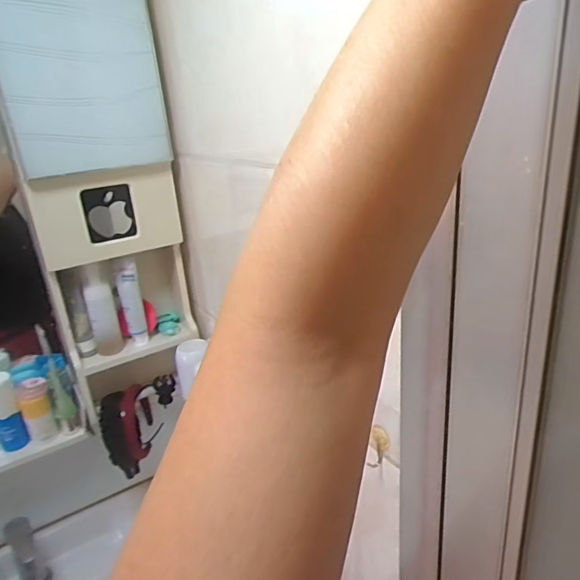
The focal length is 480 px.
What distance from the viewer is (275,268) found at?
0.545ft

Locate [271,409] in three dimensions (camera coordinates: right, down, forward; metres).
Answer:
(-0.006, 0.039, 0.156)

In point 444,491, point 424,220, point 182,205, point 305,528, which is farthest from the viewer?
point 182,205

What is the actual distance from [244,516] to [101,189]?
73.4 centimetres

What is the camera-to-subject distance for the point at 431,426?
0.440 metres

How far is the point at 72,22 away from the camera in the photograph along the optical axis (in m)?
0.966

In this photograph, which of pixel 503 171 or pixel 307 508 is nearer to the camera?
pixel 307 508

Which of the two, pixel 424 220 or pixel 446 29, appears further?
pixel 424 220

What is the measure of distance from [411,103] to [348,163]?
32 mm

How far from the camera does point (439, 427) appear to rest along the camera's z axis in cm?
43.4

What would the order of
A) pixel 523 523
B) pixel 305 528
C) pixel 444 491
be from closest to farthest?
pixel 305 528
pixel 523 523
pixel 444 491

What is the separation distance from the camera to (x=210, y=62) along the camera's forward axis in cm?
82.4

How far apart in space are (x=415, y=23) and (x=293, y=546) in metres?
0.182

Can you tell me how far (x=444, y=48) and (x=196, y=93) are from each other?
72.5 centimetres

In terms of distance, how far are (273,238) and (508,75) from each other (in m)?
0.229

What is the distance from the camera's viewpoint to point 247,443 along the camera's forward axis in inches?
5.99

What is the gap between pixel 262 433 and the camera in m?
0.154

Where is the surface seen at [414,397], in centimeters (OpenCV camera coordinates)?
(11.6, 10.0, 44.5)

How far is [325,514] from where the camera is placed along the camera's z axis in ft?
0.517

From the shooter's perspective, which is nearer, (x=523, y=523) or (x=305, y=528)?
(x=305, y=528)

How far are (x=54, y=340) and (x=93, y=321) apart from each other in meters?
0.115

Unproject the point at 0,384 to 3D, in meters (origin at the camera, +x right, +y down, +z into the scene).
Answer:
(-0.502, 0.164, 0.828)

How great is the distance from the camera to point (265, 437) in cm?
15.3
